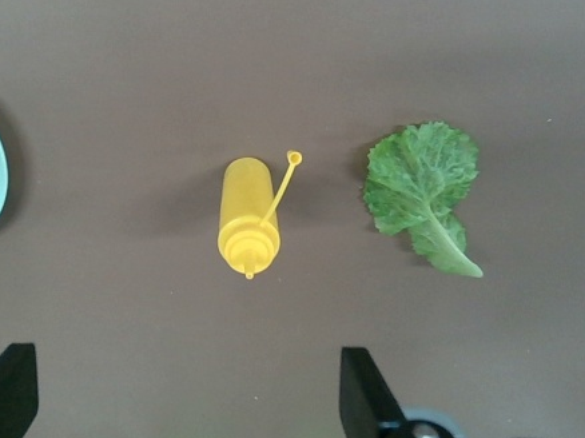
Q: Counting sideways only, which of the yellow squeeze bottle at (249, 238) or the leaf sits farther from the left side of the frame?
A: the leaf
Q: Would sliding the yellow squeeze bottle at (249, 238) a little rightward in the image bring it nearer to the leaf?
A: yes
